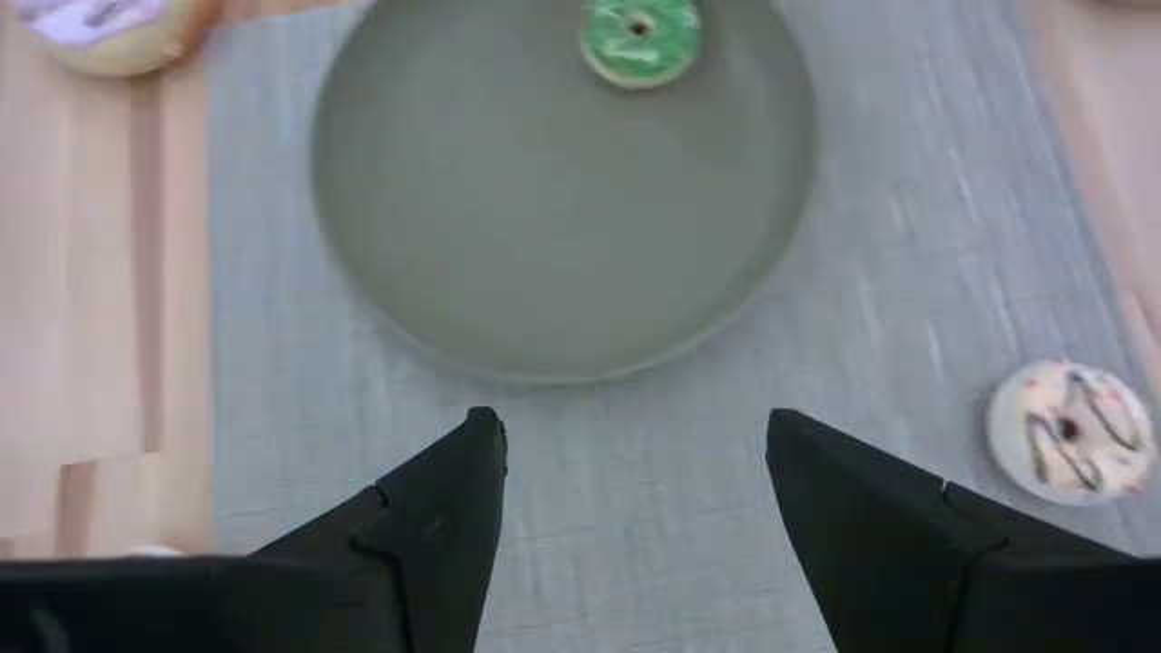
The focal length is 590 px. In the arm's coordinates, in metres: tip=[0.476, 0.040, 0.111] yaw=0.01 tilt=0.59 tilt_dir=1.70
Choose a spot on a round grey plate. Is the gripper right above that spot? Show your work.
Round grey plate: at (563, 211)
Going straight down, the gripper lands at: (633, 447)
Offset right in the image: about -0.027 m
Offset up in the image: about 0.094 m
Image right, in the arm's axes = (cos(yaw), sin(yaw)) = (cos(0.01), sin(0.01)) = (1.000, 0.010)
Image up, in the arm's axes = (-sin(yaw), cos(yaw)) = (-0.010, 1.000)
Move = offset right * image right + offset up * image up = -0.027 * (1.000, 0.010) + 0.094 * (-0.010, 1.000) = (-0.028, 0.094) m
Goal = tip + move = (0.476, 0.040) + (-0.028, 0.094) = (0.448, 0.134) m
Distance to move = sqrt((-0.028)^2 + 0.094^2) = 0.098 m
Lined up (within 0.02 m)? 0.098 >= 0.02, so no
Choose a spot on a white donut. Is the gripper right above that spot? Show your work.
White donut: at (1071, 428)
Going straight down, the gripper lands at: (633, 447)
Offset right in the image: about 0.149 m
Offset up in the image: about 0.006 m
Image right, in the arm's axes = (cos(yaw), sin(yaw)) = (cos(0.01), sin(0.01)) = (1.000, 0.010)
Image up, in the arm's axes = (-sin(yaw), cos(yaw)) = (-0.010, 1.000)
Move = offset right * image right + offset up * image up = 0.149 * (1.000, 0.010) + 0.006 * (-0.010, 1.000) = (0.149, 0.007) m
Goal = tip + move = (0.476, 0.040) + (0.149, 0.007) = (0.625, 0.047) m
Distance to move = sqrt(0.149^2 + 0.007^2) = 0.149 m
Lined up (within 0.02 m)? 0.149 >= 0.02, so no
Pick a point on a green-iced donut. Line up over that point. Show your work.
Green-iced donut: at (643, 33)
Going straight down, the gripper lands at: (633, 447)
Offset right in the image: about 0.006 m
Offset up in the image: about 0.165 m
Image right, in the arm's axes = (cos(yaw), sin(yaw)) = (cos(0.01), sin(0.01)) = (1.000, 0.010)
Image up, in the arm's axes = (-sin(yaw), cos(yaw)) = (-0.010, 1.000)
Move = offset right * image right + offset up * image up = 0.006 * (1.000, 0.010) + 0.165 * (-0.010, 1.000) = (0.004, 0.165) m
Goal = tip + move = (0.476, 0.040) + (0.004, 0.165) = (0.480, 0.205) m
Distance to move = sqrt(0.004^2 + 0.165^2) = 0.165 m
Already lined up (within 0.02 m)? 0.165 >= 0.02, so no
